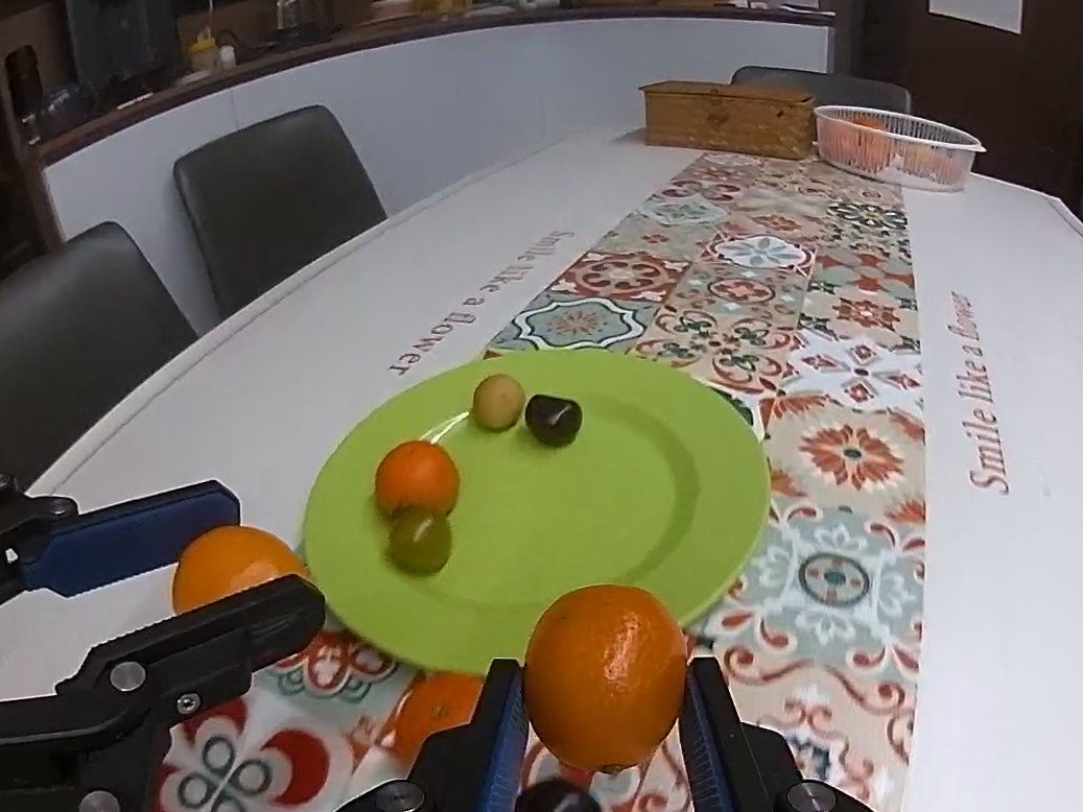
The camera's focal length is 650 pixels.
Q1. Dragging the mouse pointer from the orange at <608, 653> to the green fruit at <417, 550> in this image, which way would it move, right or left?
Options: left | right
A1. left

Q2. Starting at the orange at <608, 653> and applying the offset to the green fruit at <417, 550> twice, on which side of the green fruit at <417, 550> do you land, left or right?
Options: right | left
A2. left

